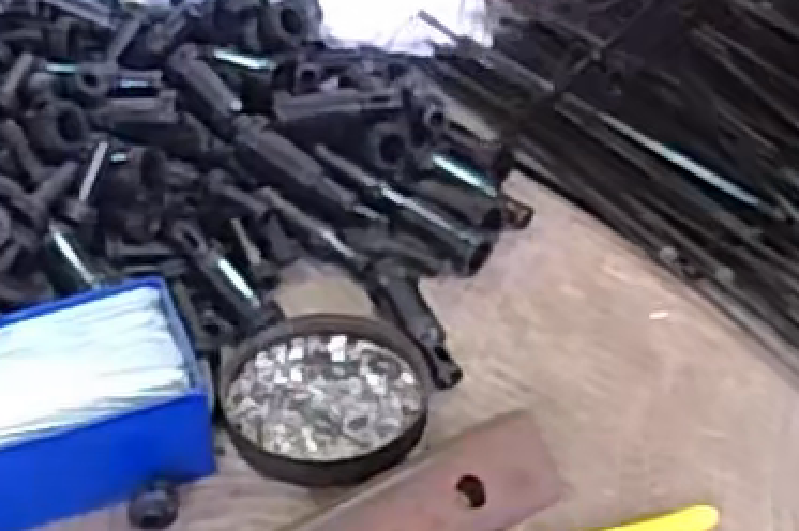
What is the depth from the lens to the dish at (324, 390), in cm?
57.2
